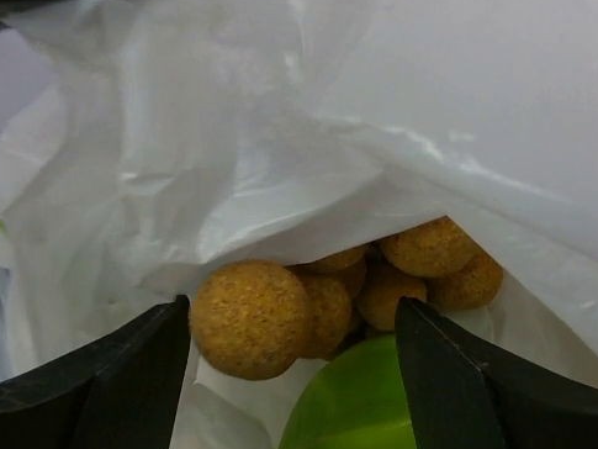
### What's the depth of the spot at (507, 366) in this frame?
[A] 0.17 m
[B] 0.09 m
B

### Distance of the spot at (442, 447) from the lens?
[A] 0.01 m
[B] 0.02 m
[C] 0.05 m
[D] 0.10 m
D

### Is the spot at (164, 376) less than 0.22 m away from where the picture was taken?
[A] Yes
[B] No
A

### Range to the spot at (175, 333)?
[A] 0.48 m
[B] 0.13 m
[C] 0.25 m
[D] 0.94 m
B

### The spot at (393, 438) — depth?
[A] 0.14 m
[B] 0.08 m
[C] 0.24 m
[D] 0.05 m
A

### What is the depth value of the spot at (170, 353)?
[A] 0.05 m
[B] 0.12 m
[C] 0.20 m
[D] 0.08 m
B

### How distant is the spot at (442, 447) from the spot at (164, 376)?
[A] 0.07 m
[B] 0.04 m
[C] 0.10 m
A

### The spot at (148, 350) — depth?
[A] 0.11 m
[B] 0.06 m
A

